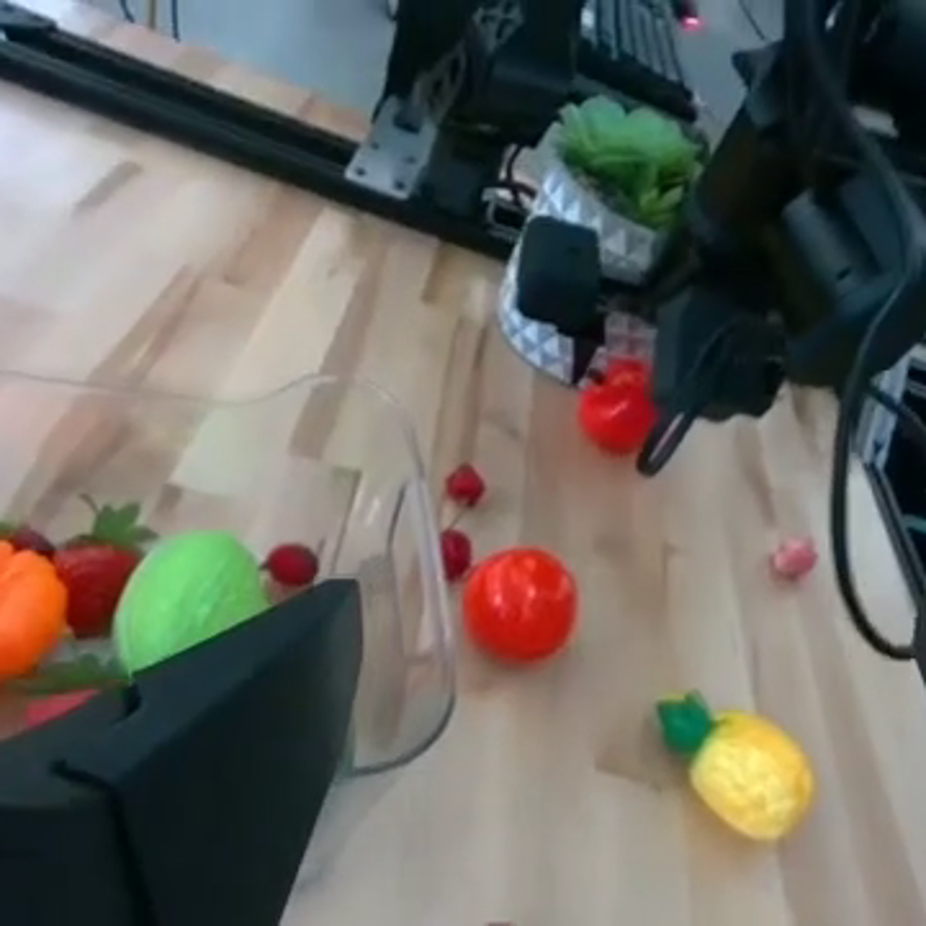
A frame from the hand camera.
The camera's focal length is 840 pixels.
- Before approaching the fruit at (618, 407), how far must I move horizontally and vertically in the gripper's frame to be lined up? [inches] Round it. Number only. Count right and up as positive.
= (1, -3)
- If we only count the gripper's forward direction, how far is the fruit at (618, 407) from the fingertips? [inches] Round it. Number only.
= 16
